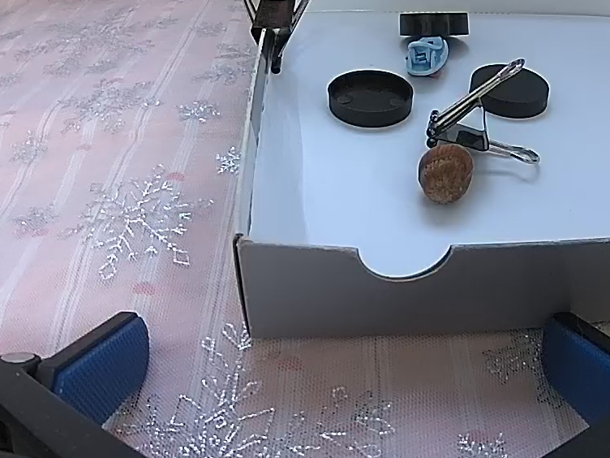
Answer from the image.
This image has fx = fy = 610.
The scene depth at the black round cap near [363, 97] is 9 inches.
